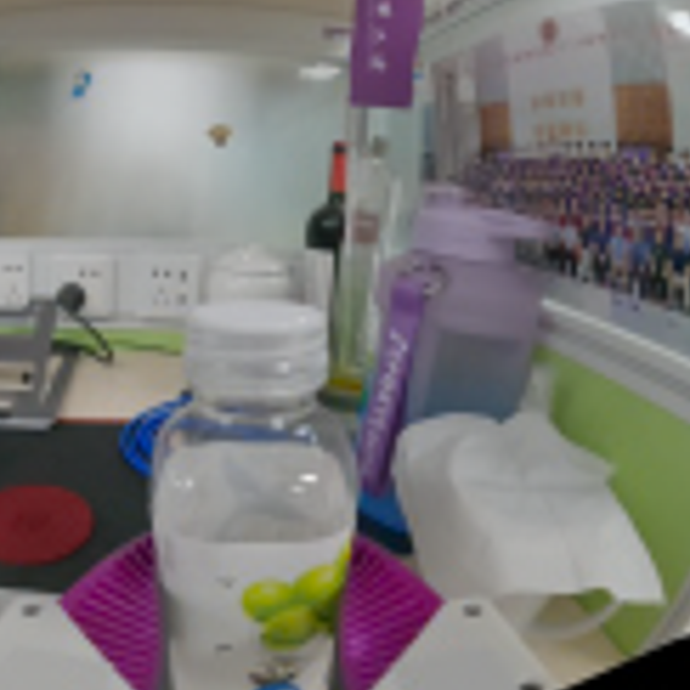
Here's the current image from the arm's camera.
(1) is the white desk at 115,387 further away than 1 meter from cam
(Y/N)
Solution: N
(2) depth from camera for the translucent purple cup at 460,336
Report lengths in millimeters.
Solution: 274
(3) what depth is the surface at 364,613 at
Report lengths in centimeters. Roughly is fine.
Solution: 10
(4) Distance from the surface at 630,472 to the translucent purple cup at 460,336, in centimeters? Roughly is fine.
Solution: 13
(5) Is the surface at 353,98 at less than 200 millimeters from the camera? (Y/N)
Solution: N
